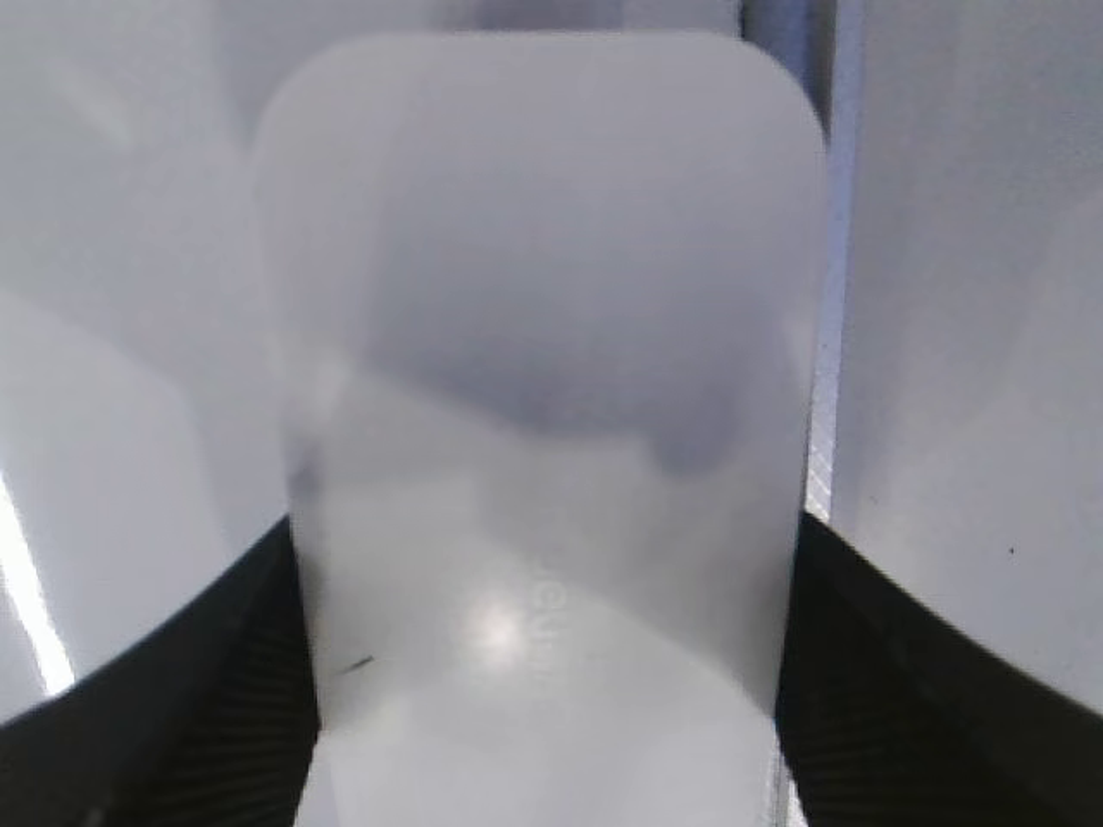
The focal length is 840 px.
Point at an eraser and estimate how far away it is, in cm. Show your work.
Location: (543, 398)
Edge pixels: (285, 429), (805, 429)
Size in the image = 805 - 285 = 520 px
Actual size ≈ 6.4 cm
Depth = focal length * actual size / size in the image = 840 * 6.4 / 520 = 10.3 cm
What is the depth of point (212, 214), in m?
0.151
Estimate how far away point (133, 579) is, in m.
0.177
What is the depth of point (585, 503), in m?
0.106
